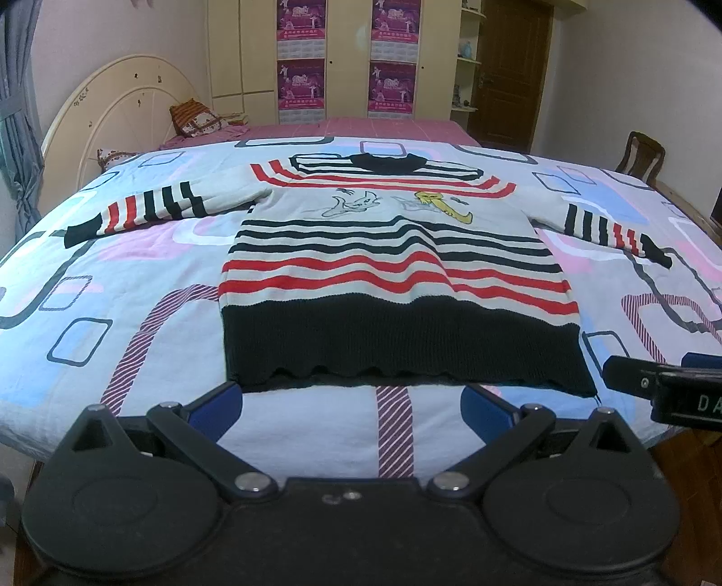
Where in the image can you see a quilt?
x=113, y=289
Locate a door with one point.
x=512, y=72
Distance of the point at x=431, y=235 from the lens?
408 millimetres
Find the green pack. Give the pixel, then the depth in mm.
not in this picture
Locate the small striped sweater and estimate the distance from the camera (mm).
x=393, y=266, 349 millimetres
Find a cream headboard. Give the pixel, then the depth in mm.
x=113, y=104, 1005 millimetres
